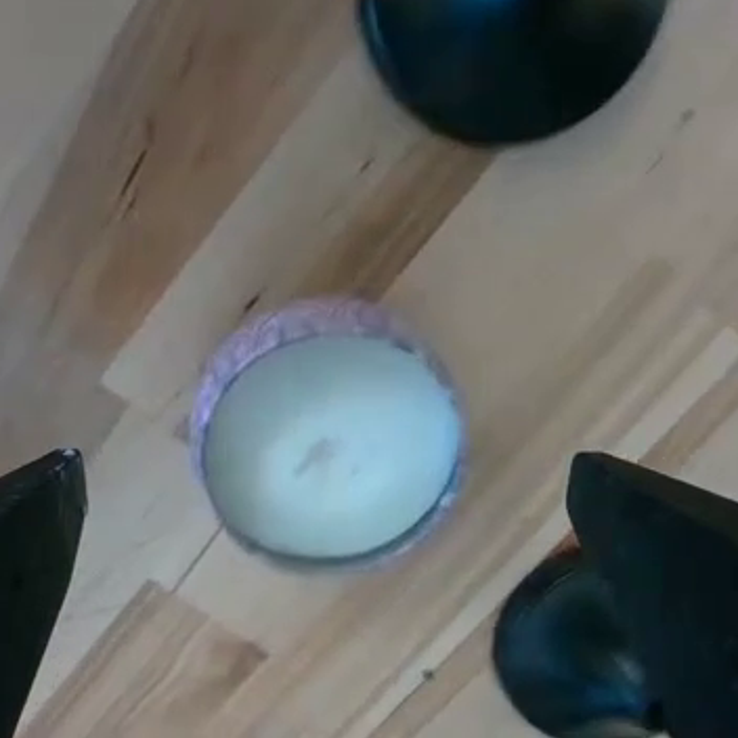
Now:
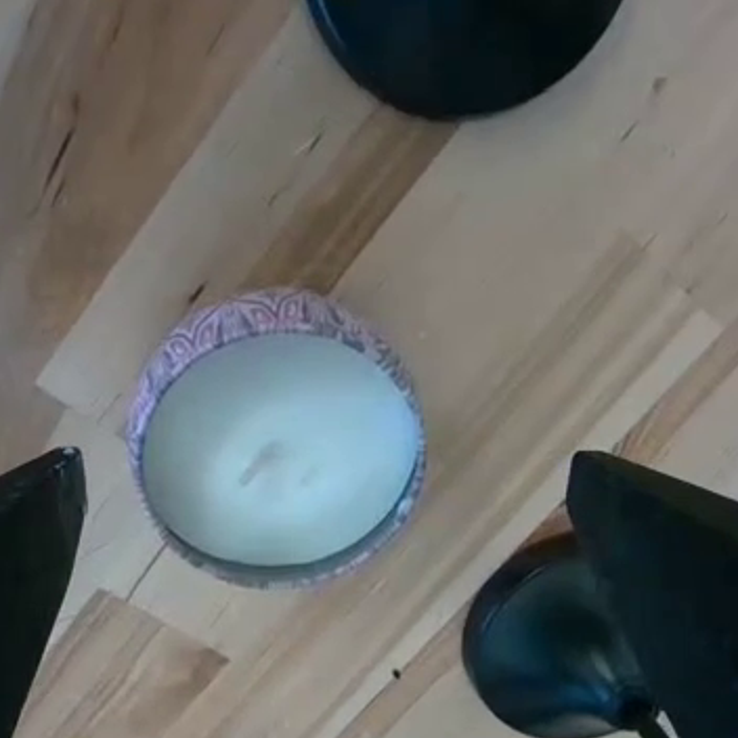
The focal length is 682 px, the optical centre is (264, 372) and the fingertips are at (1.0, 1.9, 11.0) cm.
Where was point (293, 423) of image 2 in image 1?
[344, 420]
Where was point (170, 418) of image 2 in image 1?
[231, 411]
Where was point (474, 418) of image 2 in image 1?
[514, 421]
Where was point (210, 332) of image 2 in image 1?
[272, 332]
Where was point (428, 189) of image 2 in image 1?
[470, 210]
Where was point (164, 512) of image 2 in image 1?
[221, 502]
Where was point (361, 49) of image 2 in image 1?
[412, 82]
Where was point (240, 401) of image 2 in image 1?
[296, 398]
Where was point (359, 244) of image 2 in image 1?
[406, 258]
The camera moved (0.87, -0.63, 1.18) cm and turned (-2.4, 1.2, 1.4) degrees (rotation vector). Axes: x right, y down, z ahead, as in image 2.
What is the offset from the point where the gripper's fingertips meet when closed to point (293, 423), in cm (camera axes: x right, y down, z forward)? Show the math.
Match in image 1: (344, 420)
Lens distortion: small
Without the rotation = (344, 420) rotated by (2.4, -1.2, -1.4) degrees = (330, 390)
Parallax in x = 330 - 293 = 37 px
Pixels from centre = 330 - 264 = 66 px
Depth = (focal length · move right - pixels from centre · move ahead) / parallax = (682 · 0.87 - 66 · 1.18) / 37 = (593.34 - 77.88) / 37 = 515.46 / 37 = 13.9 cm
Right of the camera = (x - centre x) · depth / focal length = (293 - 264) · 13.9 / 682 = 0.6 cm
Down from the camera = (y - centre y) · depth / focal length = (423 - 372) · 13.9 / 682 = 1.0 cm
Offset = (right, down, depth) - fingertips = (0.6, 1.0, 13.9) - (1.0, 1.9, 11.0) = (-0.4, -0.9, 2.9) cm
Between the fingers? no
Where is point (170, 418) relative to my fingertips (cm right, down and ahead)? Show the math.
Match in image 1: (231, 411)
Lens distortion: small
Without the rotation = (231, 411) rotated by (2.4, -1.2, -1.4) degrees = (217, 383)
Parallax in x = 217 - 170 = 47 px
Pixels from centre = 217 - 264 = -47 px
Depth = (focal length · move right - pixels from centre · move ahead) / parallax = (682 · 0.87 - (-47) · 1.18) / 47 = (593.34 - (-55.46)) / 47 = 648.8 / 47 = 13.8 cm
Right of the camera = (x - centre x) · depth / focal length = (170 - 264) · 13.8 / 682 = -1.9 cm
Down from the camera = (y - centre y) · depth / focal length = (418 - 372) · 13.8 / 682 = 0.9 cm
Offset = (right, down, depth) - fingertips = (-1.9, 0.9, 13.8) - (1.0, 1.9, 11.0) = (-2.9, -1.0, 2.8) cm
Between the fingers? no
